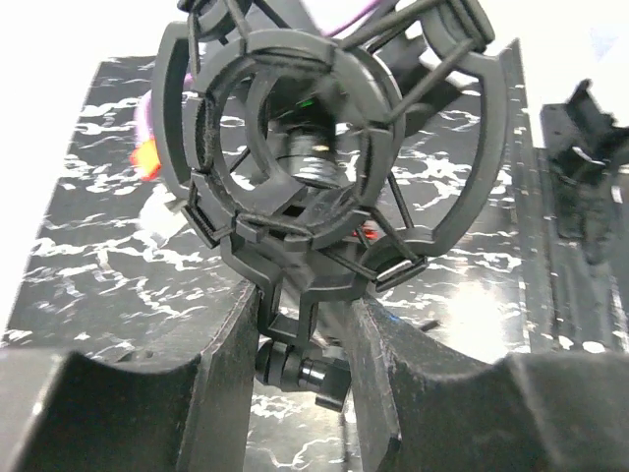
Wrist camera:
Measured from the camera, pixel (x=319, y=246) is 117 millimetres away.
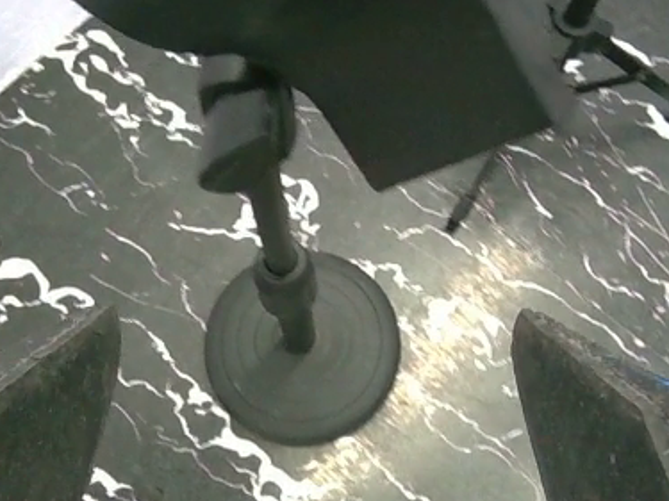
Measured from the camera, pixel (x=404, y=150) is 136 millimetres away.
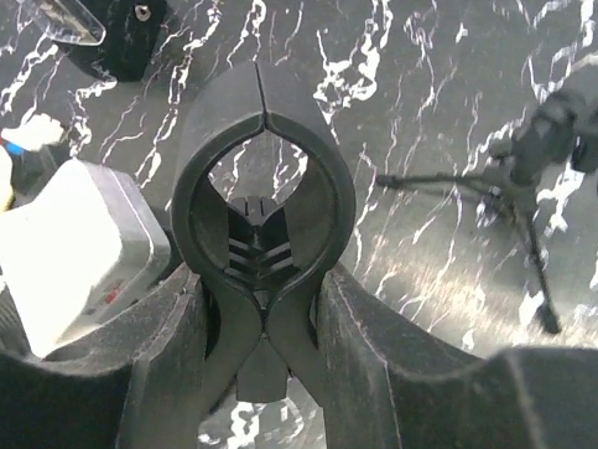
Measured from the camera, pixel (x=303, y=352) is 136 millimetres away.
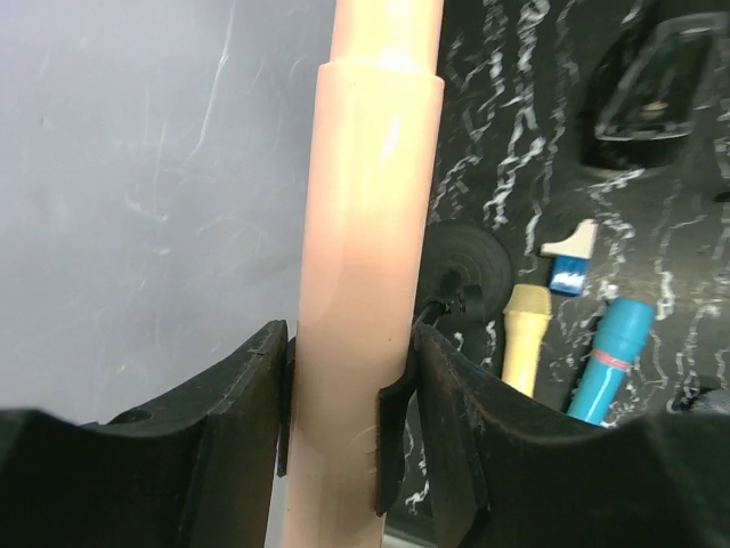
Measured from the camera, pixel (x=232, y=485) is 81 millimetres away.
